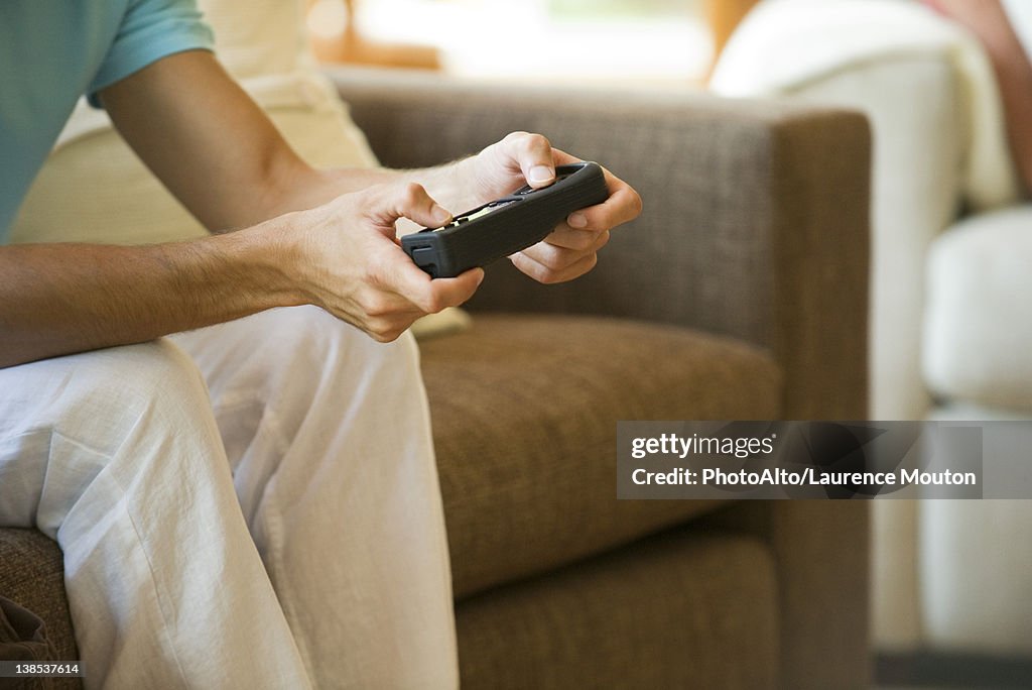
The longest measurement of the black remote control is around 0.2 m.
